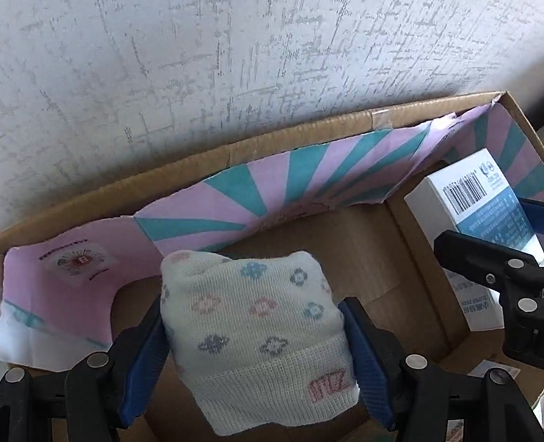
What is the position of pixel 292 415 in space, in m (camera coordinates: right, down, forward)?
(0.007, 0.064, 0.086)

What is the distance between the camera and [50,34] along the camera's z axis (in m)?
0.06

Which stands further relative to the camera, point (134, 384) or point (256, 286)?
point (256, 286)

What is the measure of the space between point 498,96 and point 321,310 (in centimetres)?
22.4

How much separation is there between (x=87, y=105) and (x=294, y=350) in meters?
0.12

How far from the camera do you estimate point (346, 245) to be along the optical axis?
0.22m

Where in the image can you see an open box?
(362, 121)

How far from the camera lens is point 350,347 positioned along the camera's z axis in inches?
3.76

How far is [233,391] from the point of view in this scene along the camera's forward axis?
86mm

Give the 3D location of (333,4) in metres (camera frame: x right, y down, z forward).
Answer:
(0.026, -0.087, 0.100)

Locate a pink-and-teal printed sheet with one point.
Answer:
(258, 188)

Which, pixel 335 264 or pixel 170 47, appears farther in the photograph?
pixel 335 264

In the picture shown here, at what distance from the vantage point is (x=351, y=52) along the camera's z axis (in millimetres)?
130

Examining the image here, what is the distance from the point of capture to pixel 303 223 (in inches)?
8.68

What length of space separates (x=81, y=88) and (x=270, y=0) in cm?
7.5

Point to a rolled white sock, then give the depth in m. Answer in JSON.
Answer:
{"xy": [253, 322], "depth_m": 0.093}

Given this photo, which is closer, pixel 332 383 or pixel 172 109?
pixel 332 383

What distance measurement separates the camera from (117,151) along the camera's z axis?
0.415ft

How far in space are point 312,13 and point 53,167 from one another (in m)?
0.13

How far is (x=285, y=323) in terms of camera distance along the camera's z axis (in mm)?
93
